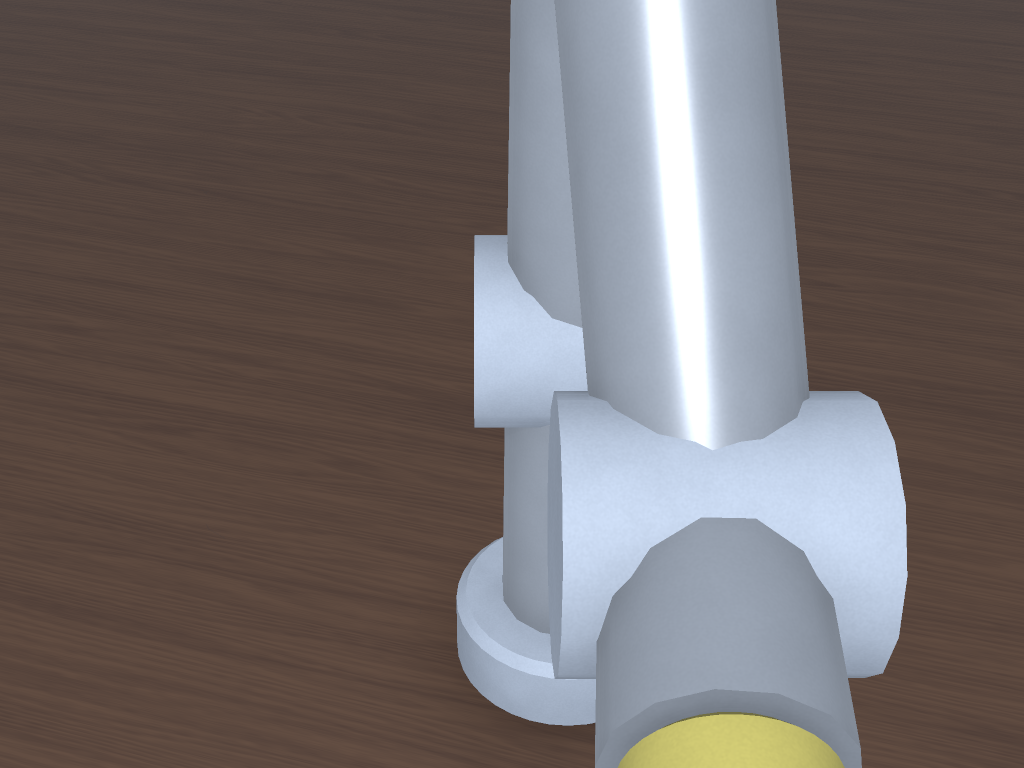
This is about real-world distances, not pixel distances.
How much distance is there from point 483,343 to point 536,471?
6.6 cm

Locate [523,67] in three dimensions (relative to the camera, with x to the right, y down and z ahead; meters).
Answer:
(0.003, -0.094, 0.384)

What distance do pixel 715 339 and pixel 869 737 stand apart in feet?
0.971

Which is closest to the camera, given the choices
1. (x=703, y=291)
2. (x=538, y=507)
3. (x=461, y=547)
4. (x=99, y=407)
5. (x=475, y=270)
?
(x=703, y=291)

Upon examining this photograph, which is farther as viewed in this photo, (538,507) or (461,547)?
(461,547)

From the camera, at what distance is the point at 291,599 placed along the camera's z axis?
58.1 centimetres

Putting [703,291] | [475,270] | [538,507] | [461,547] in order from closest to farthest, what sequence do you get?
1. [703,291]
2. [475,270]
3. [538,507]
4. [461,547]

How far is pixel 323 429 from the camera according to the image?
0.685m

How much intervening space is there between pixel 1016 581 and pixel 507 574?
0.813 feet

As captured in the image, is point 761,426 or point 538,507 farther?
point 538,507

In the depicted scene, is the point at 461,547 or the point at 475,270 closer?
the point at 475,270

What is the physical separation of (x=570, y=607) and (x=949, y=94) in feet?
2.989

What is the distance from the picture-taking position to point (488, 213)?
0.888m

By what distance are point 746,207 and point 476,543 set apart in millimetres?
350

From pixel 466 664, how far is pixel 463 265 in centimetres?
35.0

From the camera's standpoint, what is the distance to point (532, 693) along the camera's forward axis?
1.679 feet

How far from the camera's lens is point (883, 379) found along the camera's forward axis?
2.394 feet

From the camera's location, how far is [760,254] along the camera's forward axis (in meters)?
0.292

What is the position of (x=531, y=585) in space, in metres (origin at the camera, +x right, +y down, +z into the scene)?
(0.008, 0.079, 0.508)

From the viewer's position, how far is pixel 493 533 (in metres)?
0.619

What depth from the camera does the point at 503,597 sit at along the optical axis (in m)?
0.532

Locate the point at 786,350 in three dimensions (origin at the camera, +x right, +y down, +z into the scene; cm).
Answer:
(6.3, -0.8, 29.6)

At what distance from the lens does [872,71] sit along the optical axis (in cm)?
111.1
